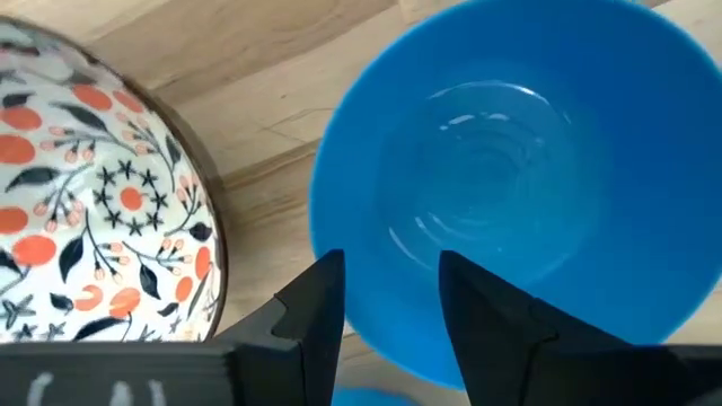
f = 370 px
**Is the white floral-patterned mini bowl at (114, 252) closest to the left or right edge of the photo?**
Left

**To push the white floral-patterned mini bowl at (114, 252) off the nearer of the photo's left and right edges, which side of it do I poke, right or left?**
Right

